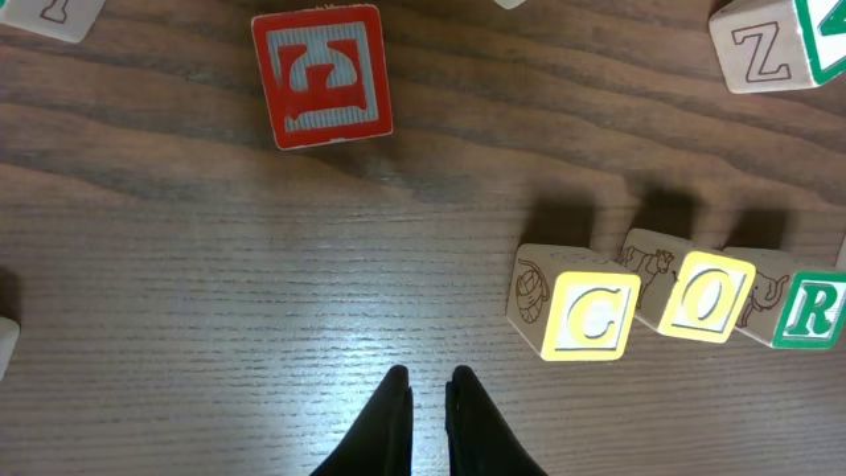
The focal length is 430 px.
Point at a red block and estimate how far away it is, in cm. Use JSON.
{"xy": [319, 45], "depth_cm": 9.9}
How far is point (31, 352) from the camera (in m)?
0.13
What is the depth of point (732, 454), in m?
0.21
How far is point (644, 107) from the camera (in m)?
0.15
